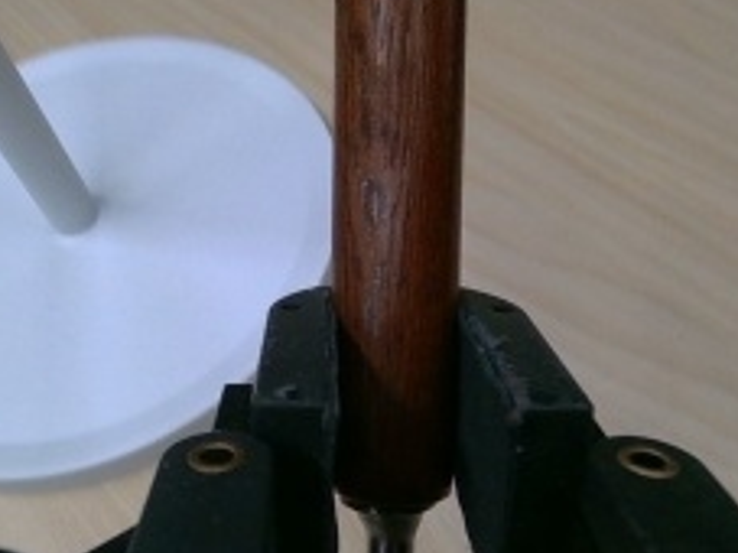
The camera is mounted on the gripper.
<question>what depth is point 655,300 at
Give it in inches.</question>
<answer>9.5 in or so.</answer>
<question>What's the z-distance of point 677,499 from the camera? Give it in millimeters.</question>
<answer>66 mm, roughly.</answer>
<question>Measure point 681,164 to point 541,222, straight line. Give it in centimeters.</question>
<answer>Around 5.8 cm.</answer>
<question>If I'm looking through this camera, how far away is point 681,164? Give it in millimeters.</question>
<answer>Around 271 mm.</answer>
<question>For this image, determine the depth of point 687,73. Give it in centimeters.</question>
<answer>About 29.6 cm from the camera.</answer>
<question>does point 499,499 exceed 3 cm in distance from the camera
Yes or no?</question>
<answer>Yes.</answer>
